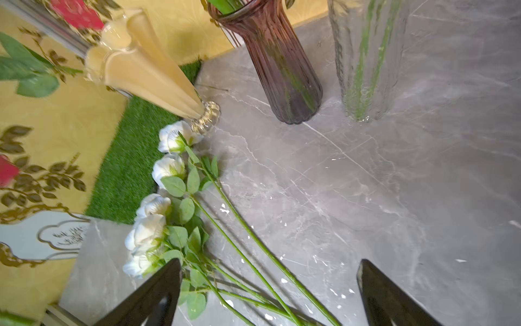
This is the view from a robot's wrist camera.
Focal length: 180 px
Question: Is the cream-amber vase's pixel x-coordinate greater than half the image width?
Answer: no

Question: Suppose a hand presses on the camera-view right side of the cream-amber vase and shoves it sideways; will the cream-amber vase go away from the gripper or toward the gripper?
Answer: away from the gripper

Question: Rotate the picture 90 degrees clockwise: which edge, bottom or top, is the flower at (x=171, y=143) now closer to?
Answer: top

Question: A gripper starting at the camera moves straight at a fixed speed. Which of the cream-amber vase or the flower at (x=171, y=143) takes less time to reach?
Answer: the cream-amber vase

